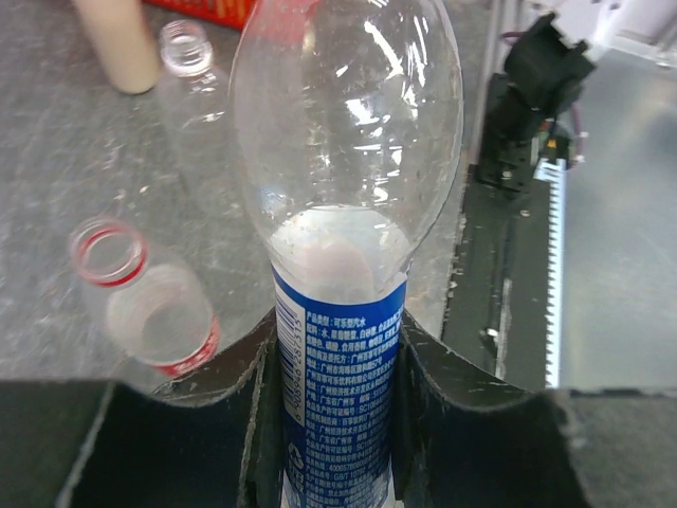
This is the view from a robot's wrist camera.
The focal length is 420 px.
### Point (145, 89) and point (515, 355): distance, in millimeters? A rough figure will do.
527

### Let me know whether point (249, 74) is farther from the camera than 200 mm.
No.

### Give me the range from the camera to point (269, 231). Report lengths in millimeters. A rough figure will do.
89

### Looking at this photo, is point (659, 47) or point (145, 89) farther from where the picture was taken?
point (659, 47)

### Check whether the distance from the camera to point (382, 428) is below 200 mm.
Yes.

### what depth is point (515, 355) at
Report lengths in millimeters. A rough figure will do.
430

### Any idea how far point (382, 428) is from point (249, 74), in millimeters? A rough figure will do.
80

